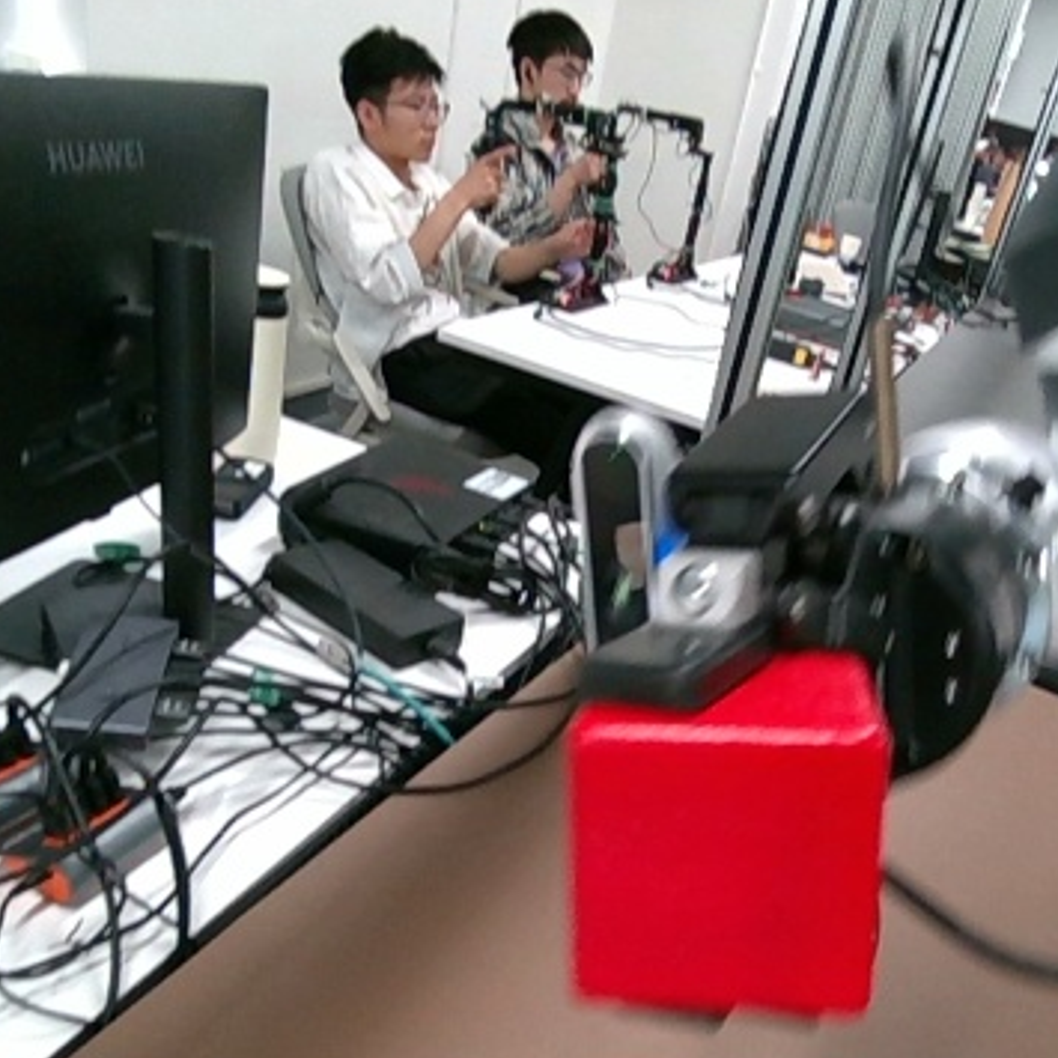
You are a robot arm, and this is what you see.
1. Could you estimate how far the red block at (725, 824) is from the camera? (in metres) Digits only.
0.221
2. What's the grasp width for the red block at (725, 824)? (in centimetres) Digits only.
5.9
